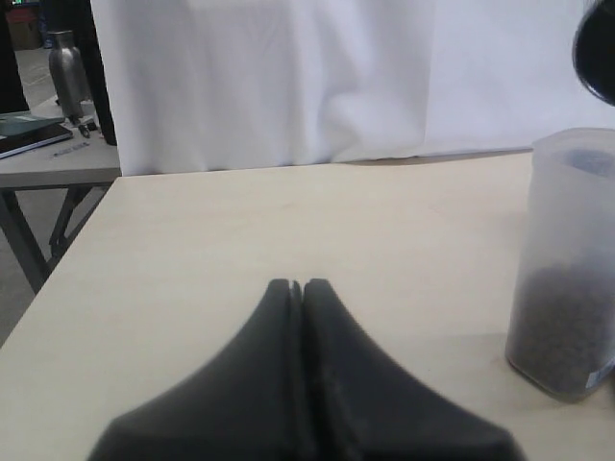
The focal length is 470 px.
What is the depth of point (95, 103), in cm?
75.2
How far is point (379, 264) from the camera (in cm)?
46.1
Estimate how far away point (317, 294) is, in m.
0.106
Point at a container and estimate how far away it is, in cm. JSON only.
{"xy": [566, 259], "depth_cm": 25.8}
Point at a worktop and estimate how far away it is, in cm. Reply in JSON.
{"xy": [318, 222], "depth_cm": 53.6}
